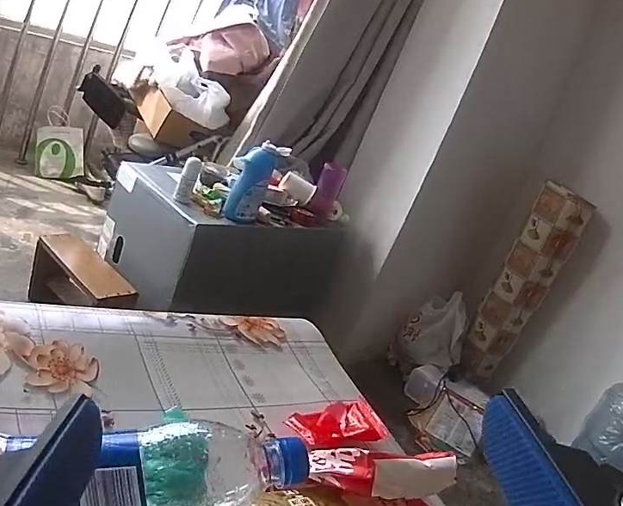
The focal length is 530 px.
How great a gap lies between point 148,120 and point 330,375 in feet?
4.413

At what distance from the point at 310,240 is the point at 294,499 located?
1.105 metres

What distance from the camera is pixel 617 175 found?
1611 millimetres

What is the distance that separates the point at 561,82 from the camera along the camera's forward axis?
1.709 meters

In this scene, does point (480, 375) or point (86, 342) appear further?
point (480, 375)

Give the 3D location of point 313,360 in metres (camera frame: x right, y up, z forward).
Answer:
(0.003, -0.129, 0.624)

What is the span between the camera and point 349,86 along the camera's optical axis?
1609 mm

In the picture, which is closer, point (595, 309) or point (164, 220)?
point (164, 220)

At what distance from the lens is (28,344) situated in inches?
16.78

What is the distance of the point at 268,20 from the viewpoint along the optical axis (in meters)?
1.865

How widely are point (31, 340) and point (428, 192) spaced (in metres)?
1.271

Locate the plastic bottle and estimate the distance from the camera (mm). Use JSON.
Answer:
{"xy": [153, 472], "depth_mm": 258}

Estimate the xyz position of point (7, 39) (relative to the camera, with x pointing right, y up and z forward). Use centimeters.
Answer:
(-125.4, 89.5, 180.4)

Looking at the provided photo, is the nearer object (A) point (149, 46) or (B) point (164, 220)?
(B) point (164, 220)

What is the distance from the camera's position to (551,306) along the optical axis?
1762 mm

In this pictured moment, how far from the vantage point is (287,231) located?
1346 mm

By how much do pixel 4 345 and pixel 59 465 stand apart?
1.299ft

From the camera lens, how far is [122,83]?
175.9 centimetres
